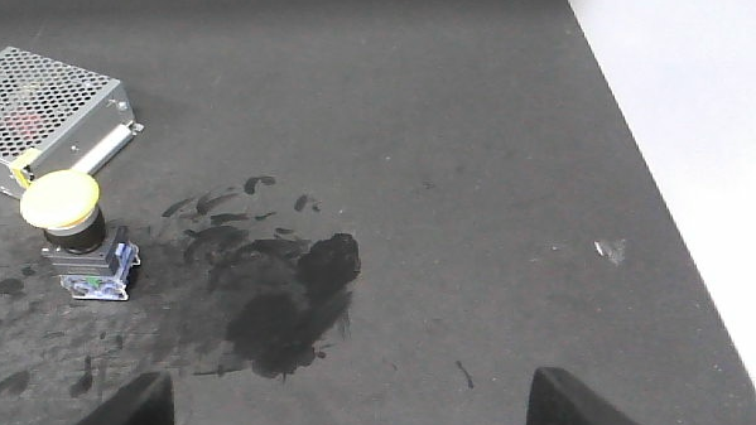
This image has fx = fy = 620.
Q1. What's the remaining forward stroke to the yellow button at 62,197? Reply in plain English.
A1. In the pointing direction, the distance still to close between the jaws and the yellow button at 62,197 is 21.2 centimeters.

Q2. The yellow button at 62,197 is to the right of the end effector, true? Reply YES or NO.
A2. NO

